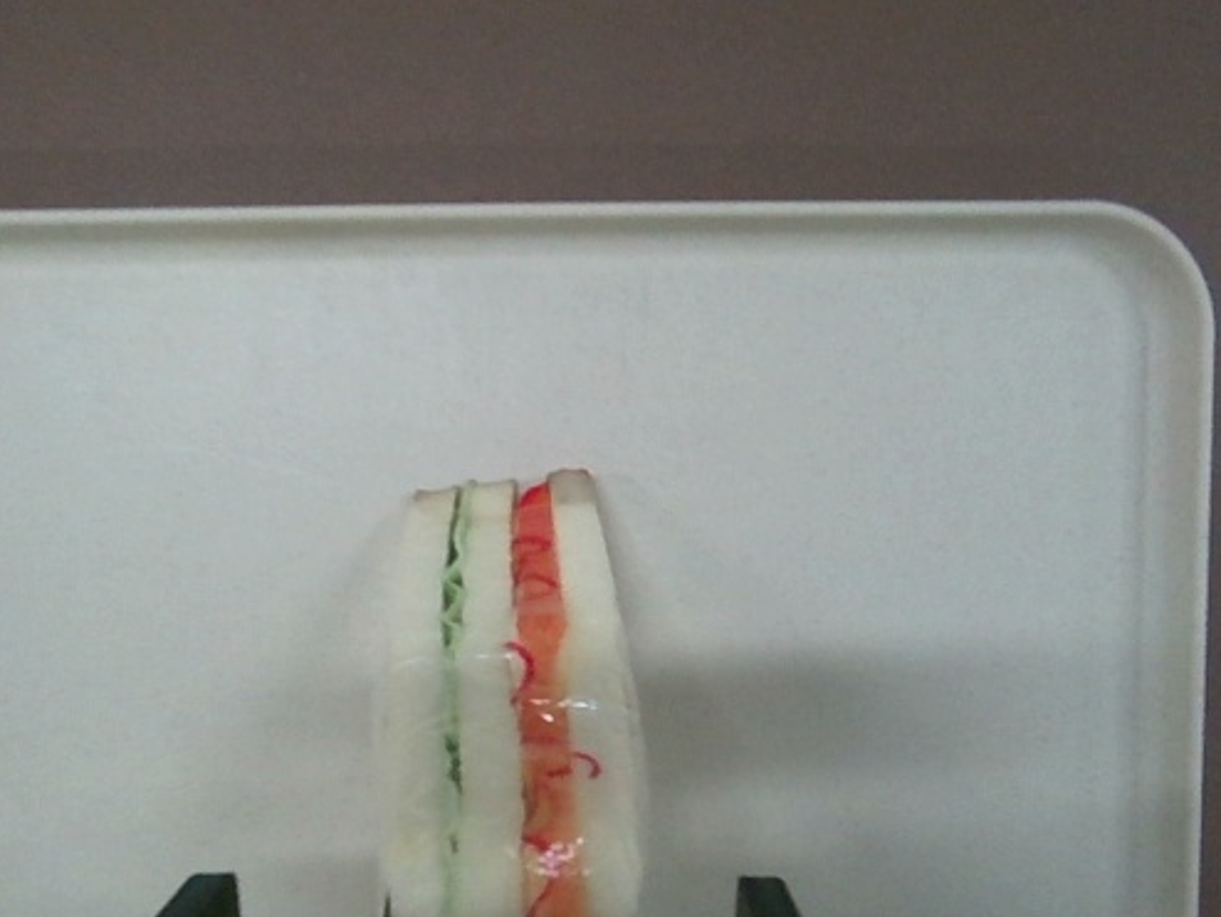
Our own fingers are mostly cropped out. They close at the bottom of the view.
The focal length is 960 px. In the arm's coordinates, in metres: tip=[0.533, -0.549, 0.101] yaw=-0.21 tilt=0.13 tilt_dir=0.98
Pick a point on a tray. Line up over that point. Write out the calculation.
Tray: at (95, 458)
Where the gripper would land: (496, 858)
Offset right in the image ≈ -0.102 m
Offset up in the image ≈ 0.085 m
Image right, in the arm's axes = (cos(yaw), sin(yaw)) = (cos(-0.21), sin(-0.21)) = (0.978, -0.208)
Image up, in the arm's axes = (-sin(yaw), cos(yaw)) = (0.208, 0.978)
Move = offset right · image right + offset up · image up = -0.102 · (0.978, -0.208) + 0.085 · (0.208, 0.978) = (-0.082, 0.104) m
New position = tip + move = (0.533, -0.549) + (-0.082, 0.104) = (0.451, -0.445) m
Distance to move = √((-0.082)² + 0.104²) = 0.132 m
Already lined up (within 0.02 m)? 0.132 ≥ 0.02, so no
